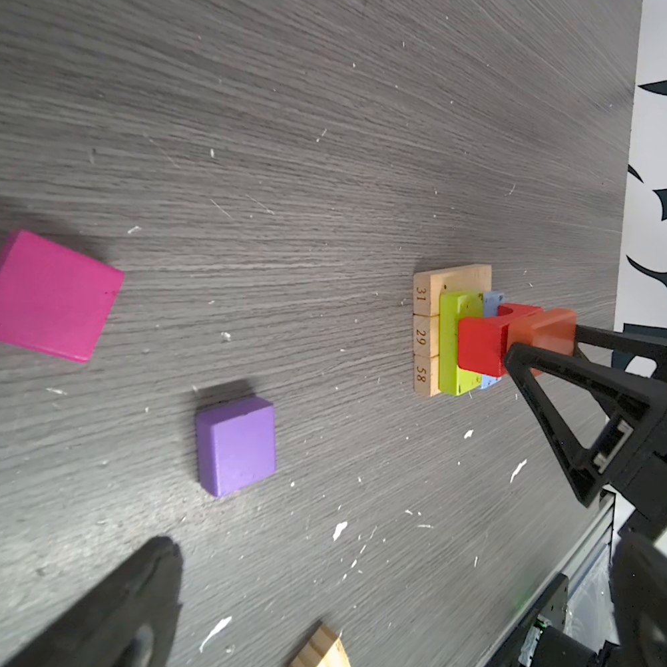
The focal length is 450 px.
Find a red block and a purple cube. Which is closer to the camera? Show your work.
Red block: at (483, 333), depth ≈ 26.1 cm
Purple cube: at (235, 427), depth ≈ 18.1 cm
Comparison: 18.1 < 26.1
Answer: purple cube
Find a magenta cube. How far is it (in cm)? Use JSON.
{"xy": [48, 294], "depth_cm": 13.2}
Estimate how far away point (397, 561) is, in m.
0.297
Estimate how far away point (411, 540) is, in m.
0.308
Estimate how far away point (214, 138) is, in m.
0.179
